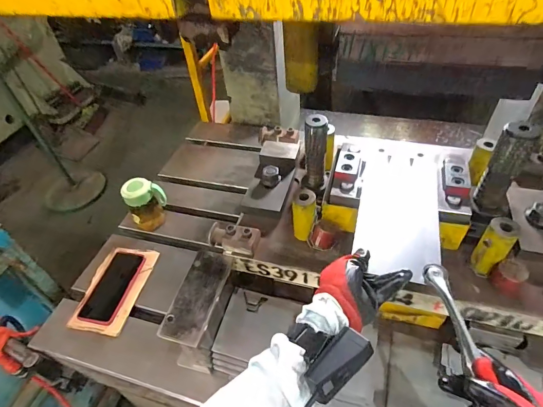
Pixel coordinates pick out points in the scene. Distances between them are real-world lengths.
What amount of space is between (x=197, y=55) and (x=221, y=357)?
101.8cm

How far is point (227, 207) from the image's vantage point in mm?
920

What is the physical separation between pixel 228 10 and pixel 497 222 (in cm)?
49.8

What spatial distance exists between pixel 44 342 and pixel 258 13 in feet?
2.43

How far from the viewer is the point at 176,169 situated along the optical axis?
1025 mm

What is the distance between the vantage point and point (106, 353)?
0.66 m

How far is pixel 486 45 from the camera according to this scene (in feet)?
1.20

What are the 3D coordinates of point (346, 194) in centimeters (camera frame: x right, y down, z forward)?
(12.8, -1.5, 58.6)

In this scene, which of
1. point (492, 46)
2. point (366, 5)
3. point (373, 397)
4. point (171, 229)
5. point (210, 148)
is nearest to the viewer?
point (366, 5)

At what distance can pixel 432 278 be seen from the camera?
1.450ft

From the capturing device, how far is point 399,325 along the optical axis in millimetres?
629

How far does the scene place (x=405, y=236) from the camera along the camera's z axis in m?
0.52

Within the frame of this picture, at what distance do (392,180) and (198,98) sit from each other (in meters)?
0.91

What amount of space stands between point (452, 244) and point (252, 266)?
34.6 centimetres

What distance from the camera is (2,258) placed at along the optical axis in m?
0.85

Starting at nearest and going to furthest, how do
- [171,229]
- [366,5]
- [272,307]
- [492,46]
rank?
[366,5], [492,46], [272,307], [171,229]

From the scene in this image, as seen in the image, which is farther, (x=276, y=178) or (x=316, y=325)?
(x=276, y=178)

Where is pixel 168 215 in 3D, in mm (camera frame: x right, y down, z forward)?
(-266, 31, 888)

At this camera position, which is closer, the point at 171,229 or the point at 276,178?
the point at 276,178

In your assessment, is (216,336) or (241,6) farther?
(216,336)

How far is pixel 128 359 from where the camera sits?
65.4 centimetres

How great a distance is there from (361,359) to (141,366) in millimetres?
481

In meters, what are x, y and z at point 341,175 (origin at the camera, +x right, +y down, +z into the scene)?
(0.124, -0.049, 0.609)
